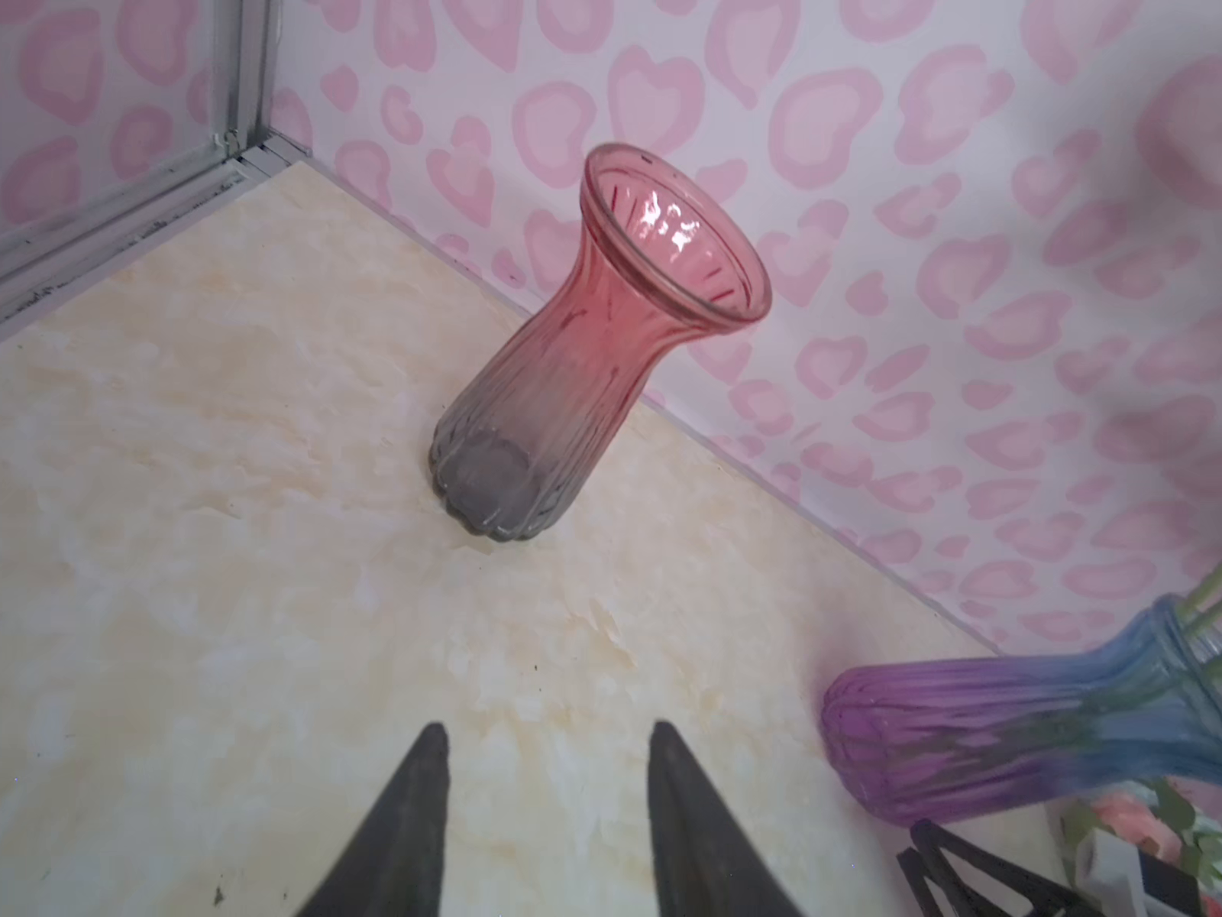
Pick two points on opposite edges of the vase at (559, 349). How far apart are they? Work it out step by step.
True size ≈ 21.8 cm
Edges: (431, 476), (711, 200)
Apparent size = sqrt((711 - 431)^2 + (476 - 200)^2) = 393 px
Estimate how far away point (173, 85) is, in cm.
39.6
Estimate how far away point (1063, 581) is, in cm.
56.5
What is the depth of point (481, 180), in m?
0.453
